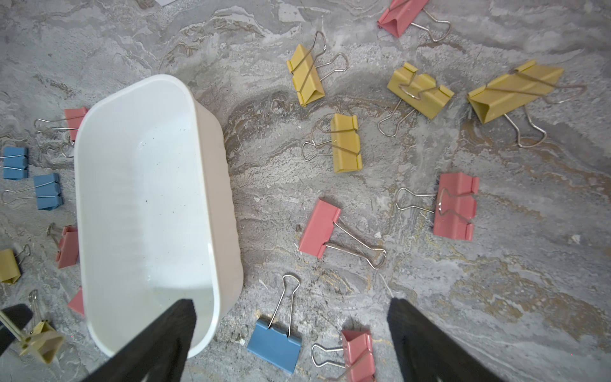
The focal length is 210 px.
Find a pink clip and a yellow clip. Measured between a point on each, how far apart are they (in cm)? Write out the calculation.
Pink clip: at (66, 256), depth ≈ 30.7 cm
Yellow clip: at (417, 88), depth ≈ 18.5 cm
Gap in the image plane ≈ 46.7 cm
Depth gap = 30.7 - 18.5 = 12.2 cm
Total distance = √(gap in the image plane² + depth gap²) = √(46.7² + 12.2²) = 48.3 cm
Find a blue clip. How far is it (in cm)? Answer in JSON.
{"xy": [272, 344], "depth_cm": 21.6}
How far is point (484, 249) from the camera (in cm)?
18.3
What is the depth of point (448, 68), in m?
0.20
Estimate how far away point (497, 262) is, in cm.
18.0
